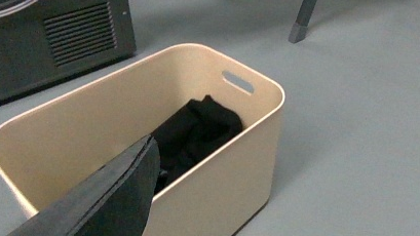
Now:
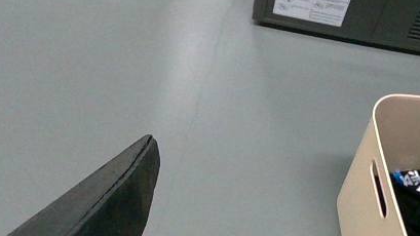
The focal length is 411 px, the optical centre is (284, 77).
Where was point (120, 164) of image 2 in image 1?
on the gripper
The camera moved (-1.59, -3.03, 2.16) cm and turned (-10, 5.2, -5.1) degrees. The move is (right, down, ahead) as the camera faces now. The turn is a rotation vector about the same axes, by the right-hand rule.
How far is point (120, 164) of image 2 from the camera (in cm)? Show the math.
Match in image 1: it moves with the camera, so can't triangulate
Depth ≈ 8.5 cm
